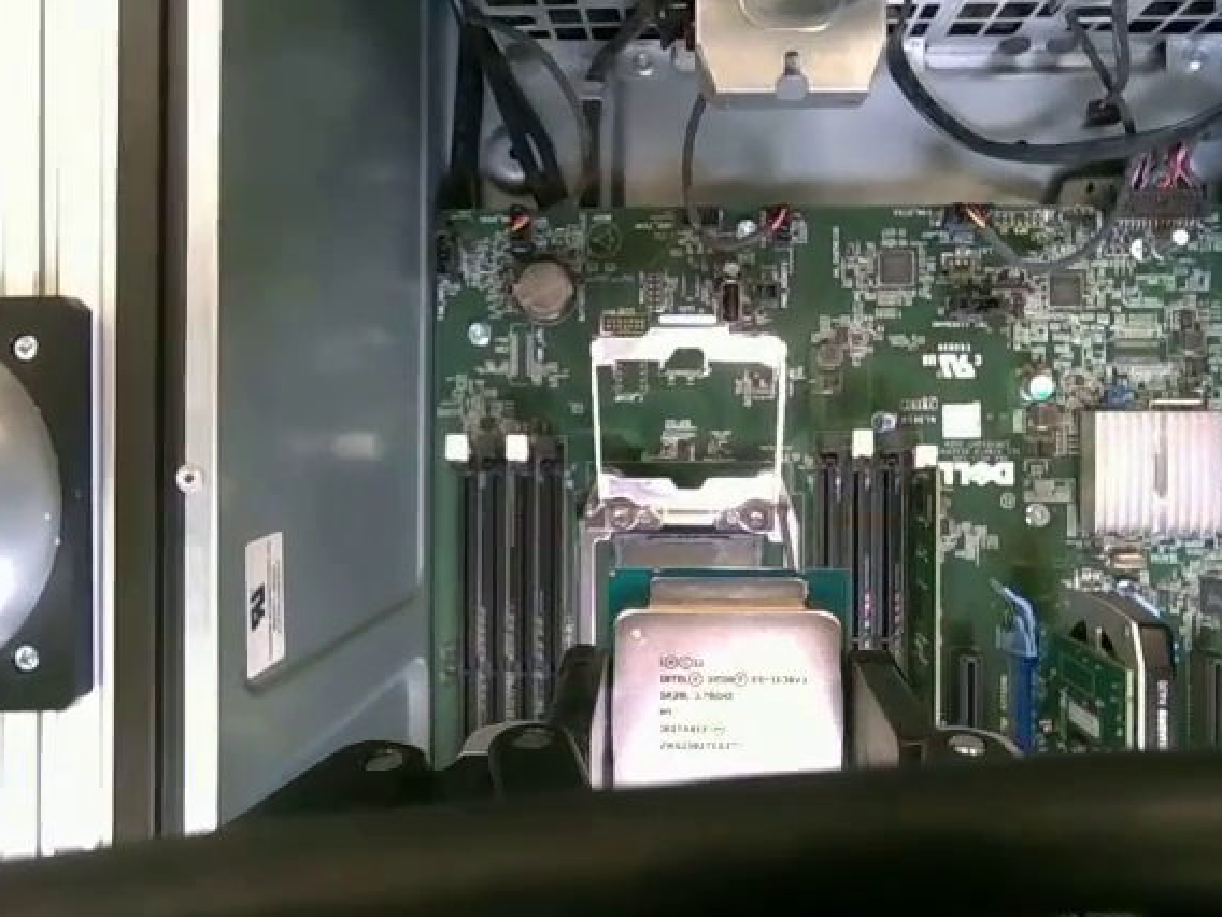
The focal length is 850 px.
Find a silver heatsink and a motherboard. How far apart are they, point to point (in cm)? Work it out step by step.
Silver heatsink: pixel (1156, 463), depth: about 28.1 cm
Motherboard: pixel (1040, 461), depth: about 29.3 cm
Gap in the image plane: about 3.4 cm
Depth gap = 29.3 - 28.1 = 1.2 cm
Distance = sqrt(gap in the image plane^2 + depth gap^2) = sqrt(3.4^2 + 1.2^2) = 3.6 cm
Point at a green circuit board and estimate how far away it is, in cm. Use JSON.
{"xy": [930, 349], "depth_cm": 29.4}
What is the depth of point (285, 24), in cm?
18.2
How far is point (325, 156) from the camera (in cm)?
20.8
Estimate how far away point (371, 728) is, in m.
0.25
